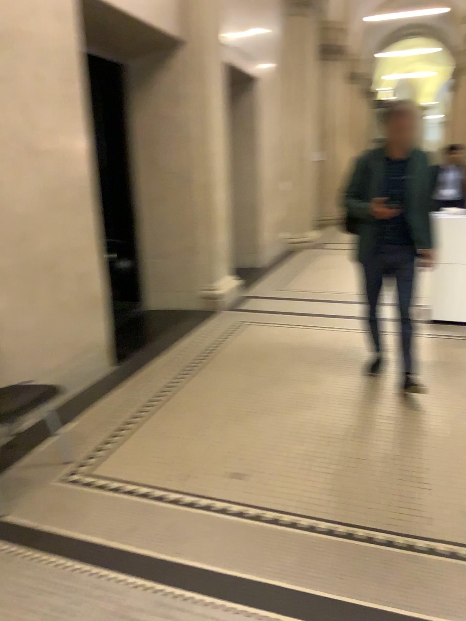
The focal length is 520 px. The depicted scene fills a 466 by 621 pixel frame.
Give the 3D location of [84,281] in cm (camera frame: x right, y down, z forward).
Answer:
(-105, -19, 366)

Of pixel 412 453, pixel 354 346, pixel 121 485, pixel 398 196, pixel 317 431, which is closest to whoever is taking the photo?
pixel 121 485

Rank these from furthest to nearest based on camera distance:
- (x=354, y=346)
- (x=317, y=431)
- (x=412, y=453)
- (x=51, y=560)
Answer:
(x=354, y=346), (x=317, y=431), (x=412, y=453), (x=51, y=560)

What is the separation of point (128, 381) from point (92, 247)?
1004 mm

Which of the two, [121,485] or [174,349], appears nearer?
[121,485]

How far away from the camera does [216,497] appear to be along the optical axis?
2418mm

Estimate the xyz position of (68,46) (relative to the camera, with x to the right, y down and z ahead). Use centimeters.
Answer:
(-107, -170, 335)

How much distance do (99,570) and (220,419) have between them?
1.33m

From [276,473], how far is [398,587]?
0.85 m

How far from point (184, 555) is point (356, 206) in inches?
94.0

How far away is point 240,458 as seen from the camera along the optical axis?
109 inches

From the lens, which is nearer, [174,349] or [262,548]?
[262,548]

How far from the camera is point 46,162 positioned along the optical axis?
3.45 metres

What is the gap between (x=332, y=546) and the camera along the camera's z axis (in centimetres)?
209

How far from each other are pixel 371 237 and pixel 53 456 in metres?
2.38

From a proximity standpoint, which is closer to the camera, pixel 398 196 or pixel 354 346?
pixel 398 196

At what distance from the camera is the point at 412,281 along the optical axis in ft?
11.4

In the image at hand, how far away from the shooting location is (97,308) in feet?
12.4

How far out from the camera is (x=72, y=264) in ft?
11.8

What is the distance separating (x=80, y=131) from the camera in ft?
11.4

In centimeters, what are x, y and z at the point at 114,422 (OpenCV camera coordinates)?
(-74, 70, 322)

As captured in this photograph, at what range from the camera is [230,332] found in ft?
16.0

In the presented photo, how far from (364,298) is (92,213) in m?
2.02
